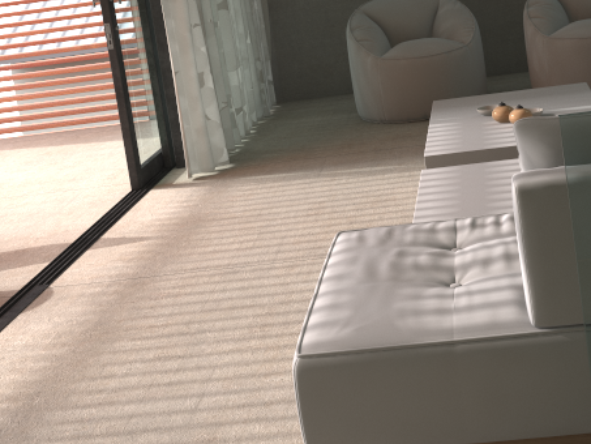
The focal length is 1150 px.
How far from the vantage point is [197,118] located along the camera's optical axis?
22.4 ft

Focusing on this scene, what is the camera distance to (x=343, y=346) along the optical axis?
9.71 ft

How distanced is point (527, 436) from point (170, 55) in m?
4.24

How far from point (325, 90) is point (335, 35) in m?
0.44

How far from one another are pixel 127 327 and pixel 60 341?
0.81 ft

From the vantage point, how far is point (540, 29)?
7.37 m

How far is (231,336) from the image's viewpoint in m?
4.26

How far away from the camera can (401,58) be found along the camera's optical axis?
7425 mm

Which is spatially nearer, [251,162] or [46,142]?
[251,162]

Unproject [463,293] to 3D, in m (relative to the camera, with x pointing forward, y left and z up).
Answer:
(3.14, -0.45, -0.19)

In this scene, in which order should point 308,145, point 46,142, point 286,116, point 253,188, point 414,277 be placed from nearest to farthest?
1. point 414,277
2. point 253,188
3. point 308,145
4. point 286,116
5. point 46,142

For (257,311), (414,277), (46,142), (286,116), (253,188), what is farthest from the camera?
(46,142)

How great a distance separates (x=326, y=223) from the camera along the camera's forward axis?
216 inches

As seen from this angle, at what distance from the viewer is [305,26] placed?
351 inches

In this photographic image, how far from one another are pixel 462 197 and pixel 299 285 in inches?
28.9

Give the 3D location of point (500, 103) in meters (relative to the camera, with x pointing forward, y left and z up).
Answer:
(5.86, -1.05, 0.60)

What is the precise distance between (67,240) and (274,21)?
3.49 meters

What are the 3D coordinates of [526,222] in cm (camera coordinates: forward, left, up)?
(277, -55, 0)

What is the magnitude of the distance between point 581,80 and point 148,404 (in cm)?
433

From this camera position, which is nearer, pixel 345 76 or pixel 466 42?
pixel 466 42

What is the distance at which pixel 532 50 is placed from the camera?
743cm

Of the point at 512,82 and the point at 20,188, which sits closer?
the point at 20,188

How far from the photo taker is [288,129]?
7.94 metres
